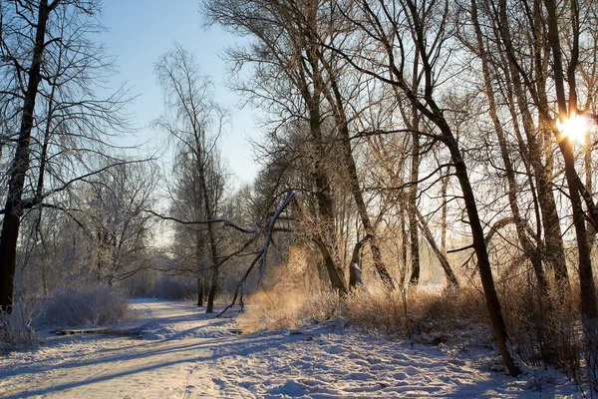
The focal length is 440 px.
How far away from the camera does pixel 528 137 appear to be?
314 inches

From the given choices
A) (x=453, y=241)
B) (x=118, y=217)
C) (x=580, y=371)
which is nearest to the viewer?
(x=580, y=371)

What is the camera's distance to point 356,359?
722 cm

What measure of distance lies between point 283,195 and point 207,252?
42.2ft

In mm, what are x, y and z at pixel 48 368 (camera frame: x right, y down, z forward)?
(-4687, 3159, 8234)

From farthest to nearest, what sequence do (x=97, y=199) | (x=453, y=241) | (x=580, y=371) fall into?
(x=97, y=199)
(x=453, y=241)
(x=580, y=371)

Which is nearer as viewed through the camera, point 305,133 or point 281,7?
point 281,7

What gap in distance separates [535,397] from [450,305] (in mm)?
4523

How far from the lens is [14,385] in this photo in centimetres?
674

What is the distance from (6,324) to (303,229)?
801 cm

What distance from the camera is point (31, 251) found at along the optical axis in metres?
13.1

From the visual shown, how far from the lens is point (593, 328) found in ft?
16.8

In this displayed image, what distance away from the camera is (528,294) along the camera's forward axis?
5.95 meters

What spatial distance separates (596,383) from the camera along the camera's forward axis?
14.3ft

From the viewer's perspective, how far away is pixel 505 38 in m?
7.28

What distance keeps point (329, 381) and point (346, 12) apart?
618cm

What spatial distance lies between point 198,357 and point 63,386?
9.59 ft

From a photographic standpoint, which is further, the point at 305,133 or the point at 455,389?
the point at 305,133

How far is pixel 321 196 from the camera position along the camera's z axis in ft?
48.4

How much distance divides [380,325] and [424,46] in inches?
230

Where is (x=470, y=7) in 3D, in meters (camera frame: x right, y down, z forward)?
(3.18, -3.55, 8.14)

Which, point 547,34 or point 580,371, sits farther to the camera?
point 547,34

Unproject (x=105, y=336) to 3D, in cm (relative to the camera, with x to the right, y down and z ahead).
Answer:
(-612, 433, 1391)
